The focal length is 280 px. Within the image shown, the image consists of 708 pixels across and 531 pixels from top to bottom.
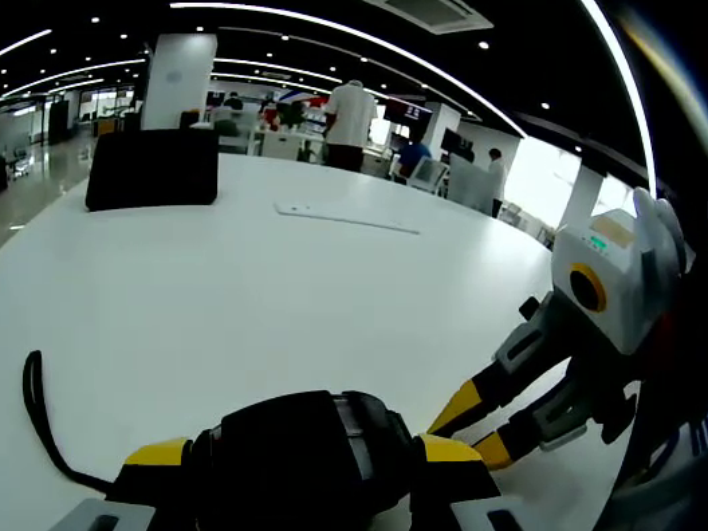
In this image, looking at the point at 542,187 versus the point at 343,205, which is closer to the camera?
the point at 343,205

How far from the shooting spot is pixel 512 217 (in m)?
4.86

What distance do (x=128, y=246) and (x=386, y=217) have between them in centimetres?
48.0

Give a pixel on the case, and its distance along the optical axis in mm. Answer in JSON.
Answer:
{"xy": [303, 498], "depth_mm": 57}

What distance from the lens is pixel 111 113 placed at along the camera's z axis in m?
3.44

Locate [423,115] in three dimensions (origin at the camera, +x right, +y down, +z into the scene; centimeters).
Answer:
(97.1, -201.1, 338.4)

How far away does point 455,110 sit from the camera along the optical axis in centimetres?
557.8

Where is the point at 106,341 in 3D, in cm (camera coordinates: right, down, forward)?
(-17.7, 4.9, 14.3)

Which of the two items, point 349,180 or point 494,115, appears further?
point 494,115

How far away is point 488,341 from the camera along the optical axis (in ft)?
1.00

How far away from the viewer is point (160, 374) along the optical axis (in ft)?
0.47

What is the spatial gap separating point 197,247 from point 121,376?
18.6 cm

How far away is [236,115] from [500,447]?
3110 mm

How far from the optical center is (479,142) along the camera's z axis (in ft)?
18.91

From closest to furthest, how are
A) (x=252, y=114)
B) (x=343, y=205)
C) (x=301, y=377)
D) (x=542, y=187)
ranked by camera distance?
(x=301, y=377) < (x=343, y=205) < (x=252, y=114) < (x=542, y=187)

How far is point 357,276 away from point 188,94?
5.18 m

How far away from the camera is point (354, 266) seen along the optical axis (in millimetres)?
355

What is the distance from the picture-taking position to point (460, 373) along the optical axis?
9.42 inches
